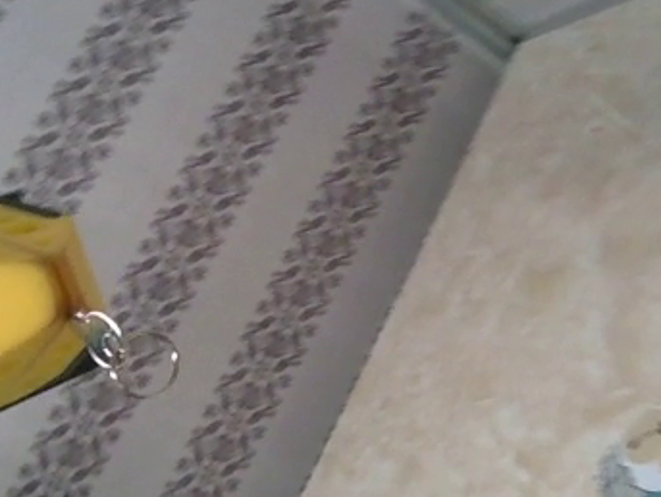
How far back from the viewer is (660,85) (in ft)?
1.819

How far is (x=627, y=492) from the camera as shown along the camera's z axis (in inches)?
11.95

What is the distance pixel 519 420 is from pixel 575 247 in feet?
0.441

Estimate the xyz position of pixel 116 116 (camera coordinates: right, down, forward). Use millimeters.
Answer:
(-203, -125, 742)

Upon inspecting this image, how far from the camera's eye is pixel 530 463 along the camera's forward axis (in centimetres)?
47.1

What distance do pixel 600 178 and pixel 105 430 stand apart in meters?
0.511

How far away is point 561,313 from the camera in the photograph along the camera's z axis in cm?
52.1

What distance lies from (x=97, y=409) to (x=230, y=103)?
0.330 metres

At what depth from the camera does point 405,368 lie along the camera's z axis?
677 mm

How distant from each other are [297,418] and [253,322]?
0.377 ft

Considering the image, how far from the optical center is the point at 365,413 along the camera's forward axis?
70.1 cm

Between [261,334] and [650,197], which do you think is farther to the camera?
[261,334]

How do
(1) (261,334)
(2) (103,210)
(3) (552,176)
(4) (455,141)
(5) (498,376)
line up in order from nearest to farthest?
(5) (498,376) → (3) (552,176) → (2) (103,210) → (1) (261,334) → (4) (455,141)

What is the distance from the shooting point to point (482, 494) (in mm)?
497

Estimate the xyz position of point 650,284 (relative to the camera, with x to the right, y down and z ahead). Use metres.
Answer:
(0.198, 0.022, 0.459)

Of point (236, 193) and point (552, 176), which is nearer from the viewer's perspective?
point (552, 176)

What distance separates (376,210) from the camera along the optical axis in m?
0.836
